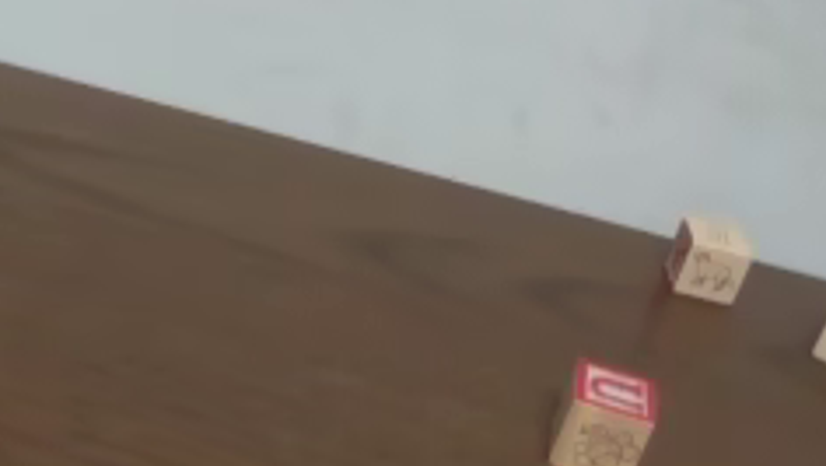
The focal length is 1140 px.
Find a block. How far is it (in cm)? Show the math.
Location: (607, 425)
Edge pixels: (566, 412), (646, 437)
Size in the image = sqrt((646 - 566)^2 + (437 - 412)^2) = 84 px
True size ≈ 3.0 cm
Depth = focal length * true size / size in the image = 1140 * 3.0 / 84 = 40.7 cm
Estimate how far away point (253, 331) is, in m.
0.456
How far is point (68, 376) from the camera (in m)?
0.405
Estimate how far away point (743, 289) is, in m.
0.578
